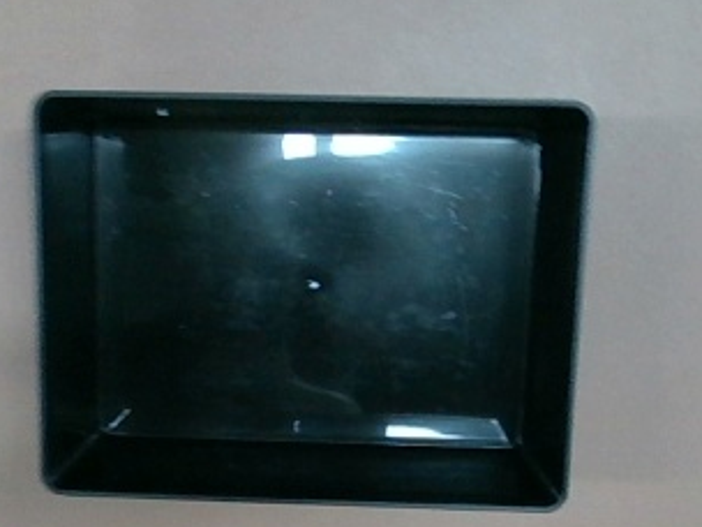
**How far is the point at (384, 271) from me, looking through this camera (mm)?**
approximately 619 millimeters

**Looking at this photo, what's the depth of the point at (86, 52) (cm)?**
approximately 60.9 centimeters

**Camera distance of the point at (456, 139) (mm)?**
approximately 610 millimeters

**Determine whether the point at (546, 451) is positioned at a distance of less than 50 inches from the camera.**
yes

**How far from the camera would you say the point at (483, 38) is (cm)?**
approximately 60.6 centimeters

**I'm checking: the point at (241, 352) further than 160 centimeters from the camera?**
no

